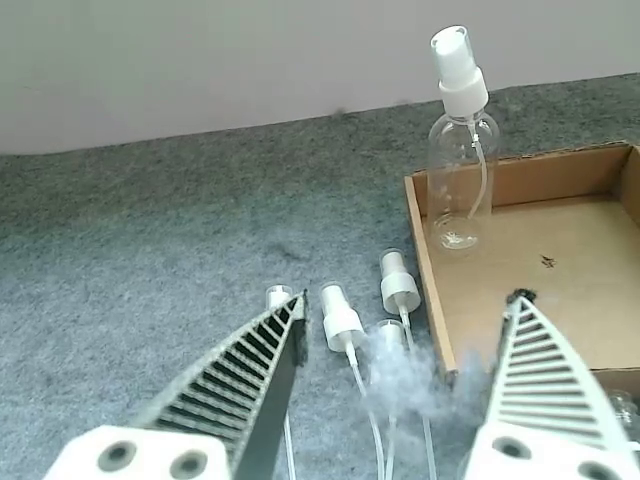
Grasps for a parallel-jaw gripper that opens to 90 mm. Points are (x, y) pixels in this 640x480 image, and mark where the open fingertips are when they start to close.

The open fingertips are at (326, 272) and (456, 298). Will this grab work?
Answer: Yes

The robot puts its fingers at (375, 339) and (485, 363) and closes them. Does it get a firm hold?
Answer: No

